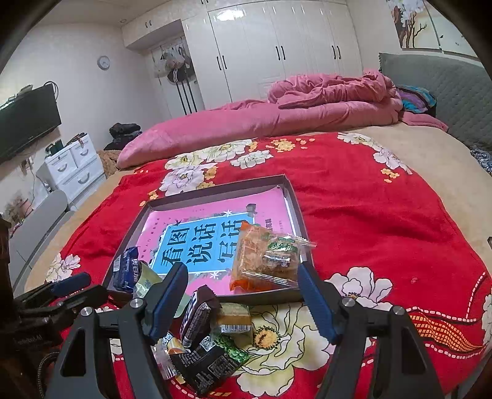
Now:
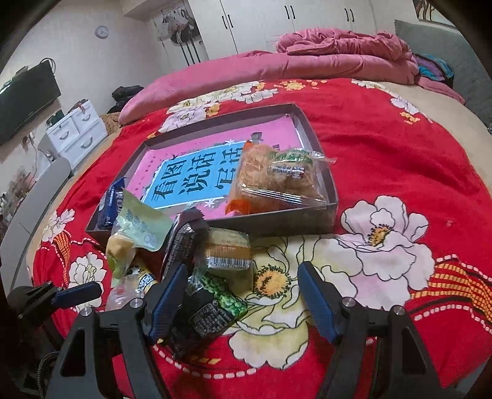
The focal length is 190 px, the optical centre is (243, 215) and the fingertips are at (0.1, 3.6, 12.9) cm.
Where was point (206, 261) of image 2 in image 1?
[219, 328]
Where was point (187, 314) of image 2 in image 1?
[206, 364]
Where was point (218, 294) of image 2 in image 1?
[227, 348]
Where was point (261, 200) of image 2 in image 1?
[257, 281]
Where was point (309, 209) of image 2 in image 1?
[293, 289]
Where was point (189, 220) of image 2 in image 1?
[206, 300]
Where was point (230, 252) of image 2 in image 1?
[236, 320]
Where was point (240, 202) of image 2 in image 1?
[241, 281]
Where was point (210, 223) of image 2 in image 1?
[220, 299]
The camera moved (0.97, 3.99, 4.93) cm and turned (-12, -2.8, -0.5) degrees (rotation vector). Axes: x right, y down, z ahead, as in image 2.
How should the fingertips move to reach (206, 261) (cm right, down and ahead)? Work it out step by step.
In image 1: (219, 328)
Lens distortion: too large to triangulate
Estimated depth ≈ 12.1 cm
Right of the camera ≈ -2.5 cm
Down from the camera ≈ 3.1 cm
Offset = (right, down, depth) - fingertips = (-2.5, 3.1, 12.1) - (0.1, 3.6, 12.9) = (-2.6, -0.5, -0.8) cm
Between the fingers? maybe
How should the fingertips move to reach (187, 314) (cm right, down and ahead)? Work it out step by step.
In image 1: (206, 364)
Lens distortion: too large to triangulate
Estimated depth ≈ 10.9 cm
Right of the camera ≈ -3.8 cm
Down from the camera ≈ 6.6 cm
Offset = (right, down, depth) - fingertips = (-3.8, 6.6, 10.9) - (0.1, 3.6, 12.9) = (-3.9, 3.0, -2.0) cm
Between the fingers? no
